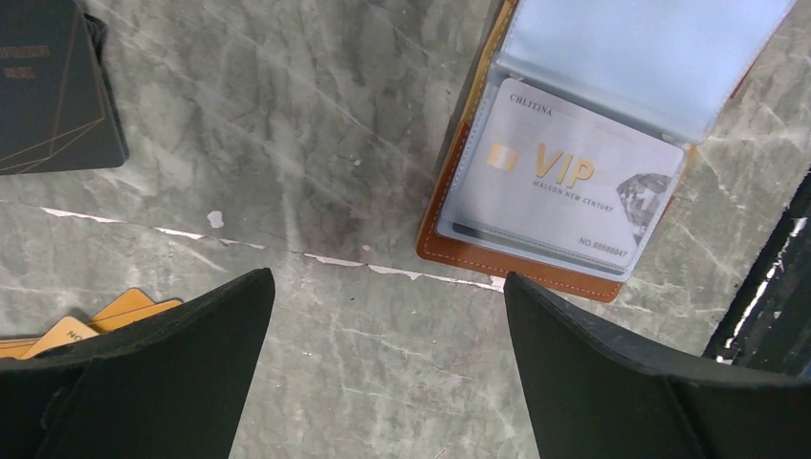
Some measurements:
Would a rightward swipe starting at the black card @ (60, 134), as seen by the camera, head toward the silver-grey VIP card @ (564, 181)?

yes

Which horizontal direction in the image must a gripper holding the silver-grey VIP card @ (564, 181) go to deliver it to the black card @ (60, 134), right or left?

left

